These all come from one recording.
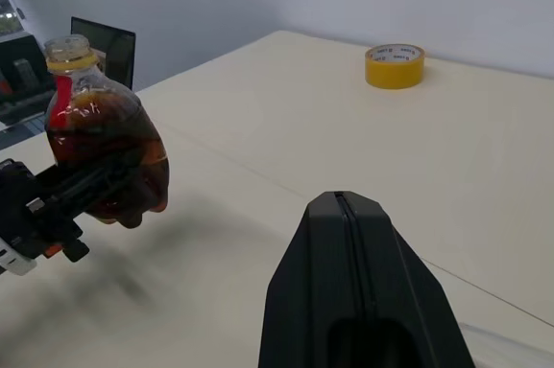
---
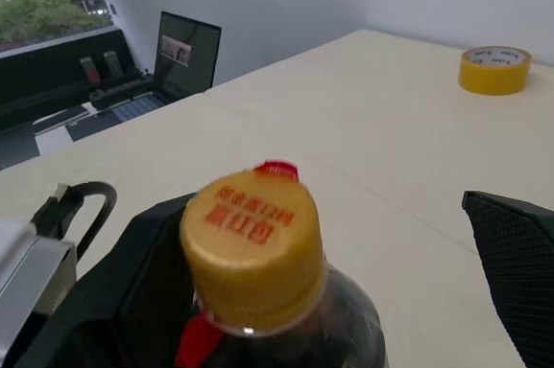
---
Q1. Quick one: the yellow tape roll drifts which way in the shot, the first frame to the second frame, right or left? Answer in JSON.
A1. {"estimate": "right"}

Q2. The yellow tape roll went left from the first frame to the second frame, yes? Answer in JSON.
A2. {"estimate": "no"}

